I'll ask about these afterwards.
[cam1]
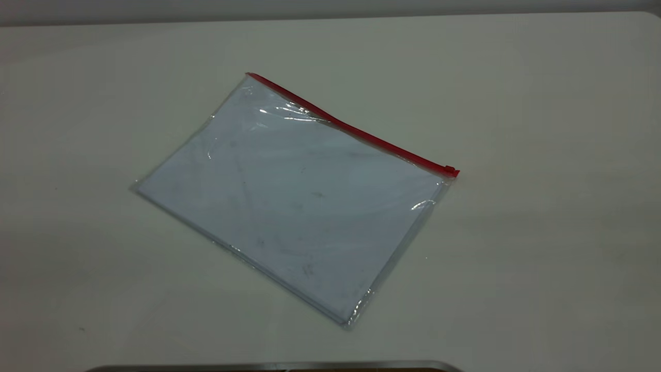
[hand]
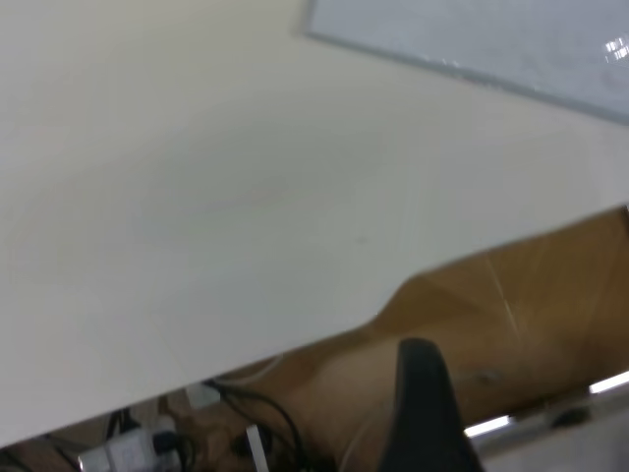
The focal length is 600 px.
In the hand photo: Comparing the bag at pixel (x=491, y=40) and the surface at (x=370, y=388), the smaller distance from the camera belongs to the bag at pixel (x=491, y=40).
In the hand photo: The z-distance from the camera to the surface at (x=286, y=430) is 115.7 cm.
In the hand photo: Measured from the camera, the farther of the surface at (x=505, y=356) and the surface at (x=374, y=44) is the surface at (x=505, y=356).
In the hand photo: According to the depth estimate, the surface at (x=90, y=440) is 110.3 cm from the camera.
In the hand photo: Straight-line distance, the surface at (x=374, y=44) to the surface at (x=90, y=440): 92.8 cm.
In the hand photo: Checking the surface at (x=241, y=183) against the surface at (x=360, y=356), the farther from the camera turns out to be the surface at (x=360, y=356).
